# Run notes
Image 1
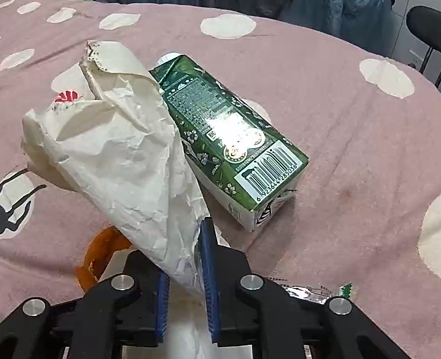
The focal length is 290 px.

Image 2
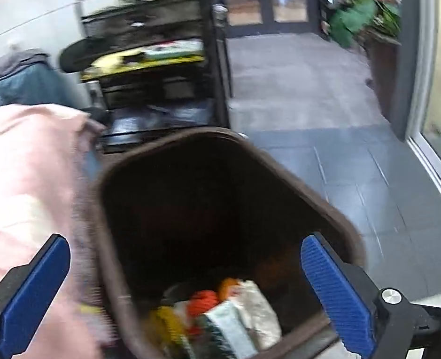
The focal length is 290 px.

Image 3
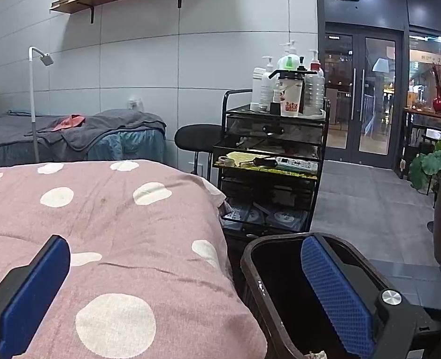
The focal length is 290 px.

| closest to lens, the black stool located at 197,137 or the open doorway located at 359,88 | black stool |
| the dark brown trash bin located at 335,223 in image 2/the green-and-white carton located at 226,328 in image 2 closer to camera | dark brown trash bin |
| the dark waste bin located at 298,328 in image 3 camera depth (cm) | 57.0 |
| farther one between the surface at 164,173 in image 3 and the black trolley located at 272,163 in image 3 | black trolley located at 272,163 in image 3 |
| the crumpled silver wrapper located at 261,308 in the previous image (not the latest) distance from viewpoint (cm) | 38.1 |
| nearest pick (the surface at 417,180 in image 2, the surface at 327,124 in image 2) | surface at 417,180 in image 2 |
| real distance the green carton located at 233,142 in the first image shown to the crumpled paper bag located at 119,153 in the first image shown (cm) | 7.8 |
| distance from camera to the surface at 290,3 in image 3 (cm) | 117.4 |
